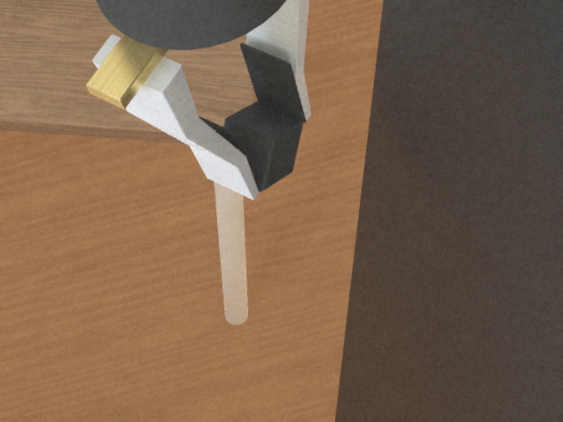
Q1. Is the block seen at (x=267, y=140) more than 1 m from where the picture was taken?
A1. No

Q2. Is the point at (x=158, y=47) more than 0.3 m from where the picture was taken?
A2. Yes

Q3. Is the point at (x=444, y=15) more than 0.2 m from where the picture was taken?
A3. Yes

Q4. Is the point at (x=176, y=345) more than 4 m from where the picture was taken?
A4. No

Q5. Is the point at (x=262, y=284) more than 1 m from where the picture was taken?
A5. Yes

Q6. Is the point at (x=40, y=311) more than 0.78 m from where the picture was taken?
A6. Yes

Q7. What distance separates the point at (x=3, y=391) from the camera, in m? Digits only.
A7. 1.64

